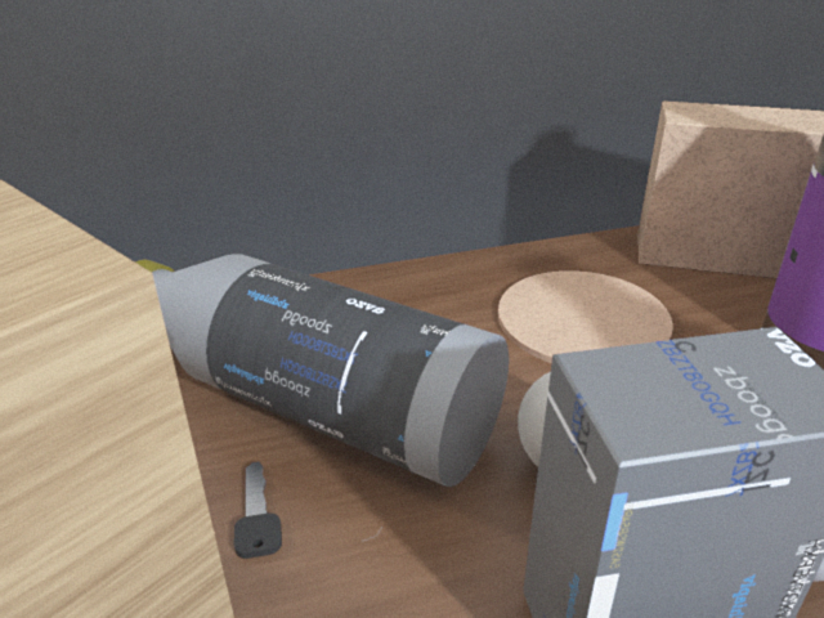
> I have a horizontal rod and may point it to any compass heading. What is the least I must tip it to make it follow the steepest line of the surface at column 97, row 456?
About 90 degrees
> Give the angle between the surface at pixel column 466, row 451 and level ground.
About 90 degrees
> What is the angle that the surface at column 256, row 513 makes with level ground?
About 4 degrees
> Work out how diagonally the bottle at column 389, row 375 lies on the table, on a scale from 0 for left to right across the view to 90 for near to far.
About 30 degrees
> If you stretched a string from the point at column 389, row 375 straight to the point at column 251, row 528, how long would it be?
About 82 mm
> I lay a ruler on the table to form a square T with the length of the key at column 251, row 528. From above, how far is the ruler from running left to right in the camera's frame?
About 11 degrees
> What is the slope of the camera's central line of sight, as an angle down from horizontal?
About 33 degrees
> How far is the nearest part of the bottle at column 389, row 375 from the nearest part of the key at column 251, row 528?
About 22 mm
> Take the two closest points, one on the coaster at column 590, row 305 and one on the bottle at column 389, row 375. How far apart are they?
About 60 mm
